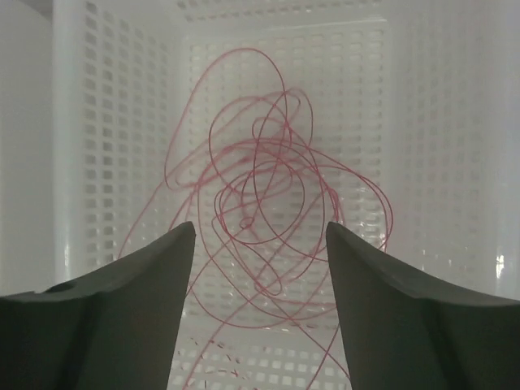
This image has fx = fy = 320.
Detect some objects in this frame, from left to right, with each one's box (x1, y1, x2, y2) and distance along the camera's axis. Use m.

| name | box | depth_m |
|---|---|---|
| white plastic basket | [53, 0, 520, 390] | 0.222 |
| red thread | [119, 48, 393, 388] | 0.284 |

